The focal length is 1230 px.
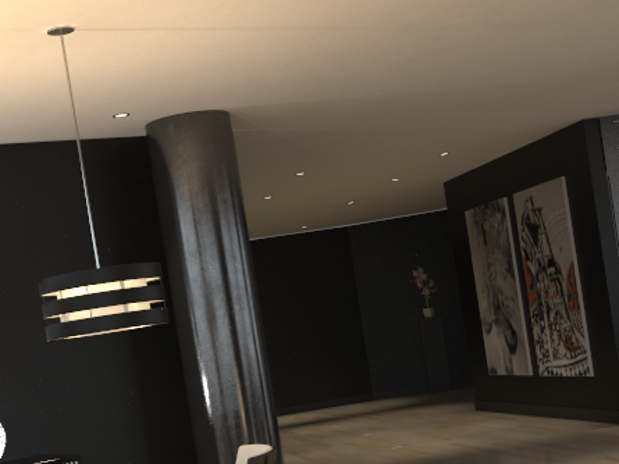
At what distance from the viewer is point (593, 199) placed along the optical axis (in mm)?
11215

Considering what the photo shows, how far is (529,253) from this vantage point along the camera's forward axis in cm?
1261

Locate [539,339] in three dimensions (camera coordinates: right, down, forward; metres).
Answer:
(2.31, 1.10, 12.61)

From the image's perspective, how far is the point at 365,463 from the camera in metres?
11.0

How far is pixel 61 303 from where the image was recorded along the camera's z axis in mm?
5044

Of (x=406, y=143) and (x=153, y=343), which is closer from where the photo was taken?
(x=153, y=343)

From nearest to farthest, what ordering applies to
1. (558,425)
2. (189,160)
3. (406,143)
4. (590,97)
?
1. (189,160)
2. (590,97)
3. (406,143)
4. (558,425)

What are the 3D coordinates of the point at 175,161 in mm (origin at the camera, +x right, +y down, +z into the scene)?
(-836, -436, 7728)

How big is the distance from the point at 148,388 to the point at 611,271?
492cm

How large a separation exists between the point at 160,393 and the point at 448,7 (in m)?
3.27

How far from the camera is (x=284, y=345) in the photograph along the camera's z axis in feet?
61.7

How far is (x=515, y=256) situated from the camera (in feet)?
42.8

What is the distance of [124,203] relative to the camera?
812 centimetres

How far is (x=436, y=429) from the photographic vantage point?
1306cm

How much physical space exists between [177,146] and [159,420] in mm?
1804

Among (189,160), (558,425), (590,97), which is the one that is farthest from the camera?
(558,425)

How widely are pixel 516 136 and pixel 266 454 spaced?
23.3 ft

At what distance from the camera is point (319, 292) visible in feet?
62.3

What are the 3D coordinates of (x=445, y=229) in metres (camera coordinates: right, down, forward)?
(2.06, -0.01, 19.11)

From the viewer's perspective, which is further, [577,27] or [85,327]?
[577,27]

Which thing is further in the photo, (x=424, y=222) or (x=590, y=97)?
(x=424, y=222)

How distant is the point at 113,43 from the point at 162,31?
9.7 inches

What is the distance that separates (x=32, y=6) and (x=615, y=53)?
14.9ft
